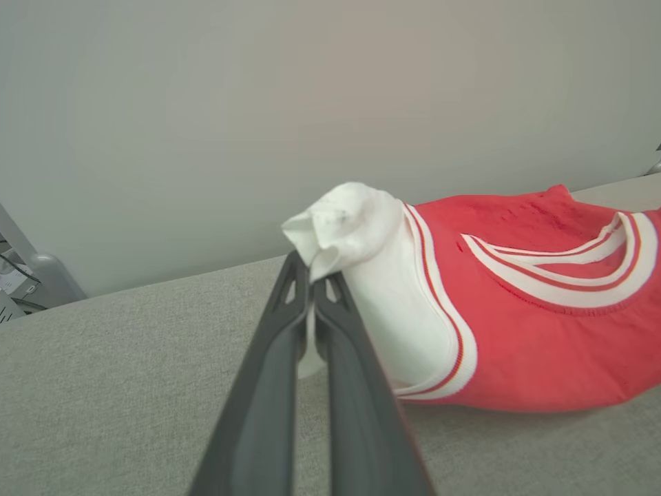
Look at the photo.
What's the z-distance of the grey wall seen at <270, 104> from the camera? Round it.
roughly 41cm
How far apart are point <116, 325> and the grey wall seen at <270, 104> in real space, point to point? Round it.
roughly 30cm
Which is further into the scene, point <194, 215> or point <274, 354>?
point <194, 215>
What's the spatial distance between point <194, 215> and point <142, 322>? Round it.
roughly 26cm
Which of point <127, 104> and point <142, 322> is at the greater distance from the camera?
point <127, 104>
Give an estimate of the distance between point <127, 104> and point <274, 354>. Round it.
roughly 41cm
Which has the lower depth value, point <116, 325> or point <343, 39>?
point <116, 325>
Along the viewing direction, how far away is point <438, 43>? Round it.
roughly 42cm
